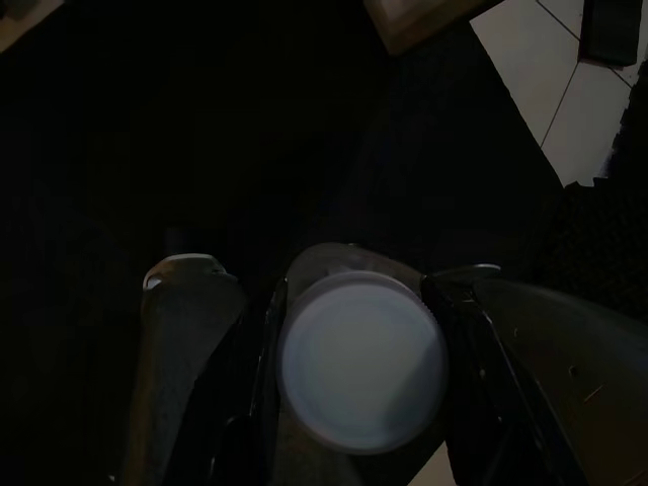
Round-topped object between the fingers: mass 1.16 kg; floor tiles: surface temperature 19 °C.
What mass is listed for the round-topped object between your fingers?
1.16 kg
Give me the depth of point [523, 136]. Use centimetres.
Looks like 74.1 centimetres.
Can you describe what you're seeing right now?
In a dark scene, a round, whitish object sits between the black fingers of a gripper, with a dark floor below and some light tiles at the upper right.
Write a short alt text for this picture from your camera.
A dim view from above of a pale round-topped object between dark gripper fingers.
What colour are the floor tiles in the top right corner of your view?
White or pale grey
